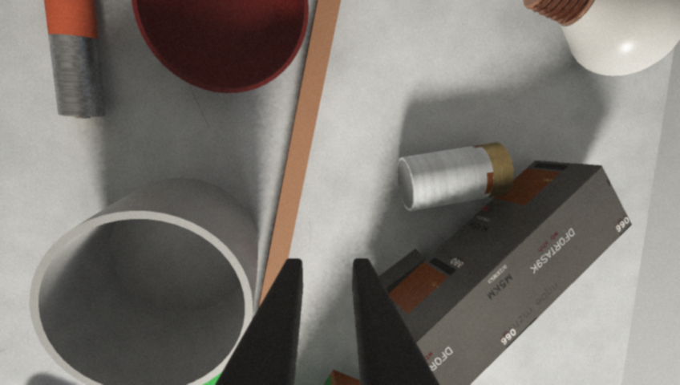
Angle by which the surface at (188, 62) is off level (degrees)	51
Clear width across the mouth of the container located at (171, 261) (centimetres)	8.6
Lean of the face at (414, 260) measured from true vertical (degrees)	1
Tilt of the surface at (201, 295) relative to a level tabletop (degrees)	0
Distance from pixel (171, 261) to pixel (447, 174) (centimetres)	17.4
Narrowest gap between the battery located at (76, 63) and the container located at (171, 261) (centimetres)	4.2
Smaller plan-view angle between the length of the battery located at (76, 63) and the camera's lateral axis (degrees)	87
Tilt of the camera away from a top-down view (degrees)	17
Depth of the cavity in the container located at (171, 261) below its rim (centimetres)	6.7
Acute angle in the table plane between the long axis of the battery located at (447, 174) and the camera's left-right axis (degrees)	8
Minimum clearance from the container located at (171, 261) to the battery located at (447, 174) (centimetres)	9.4
